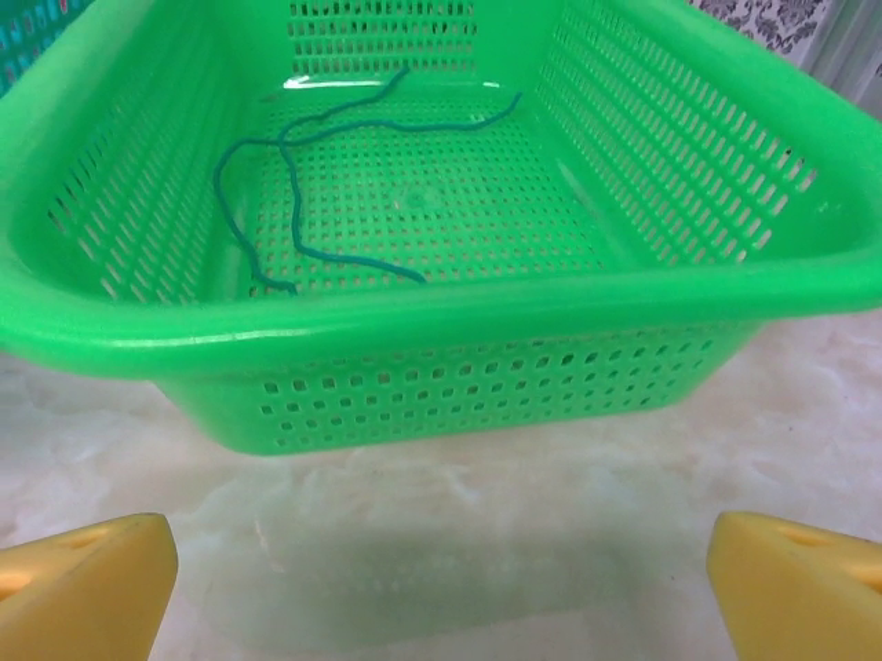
[request] Fingertips to the green basket at (675,193), what's the distance? A rough figure will do.
[reply] ~0.21 m
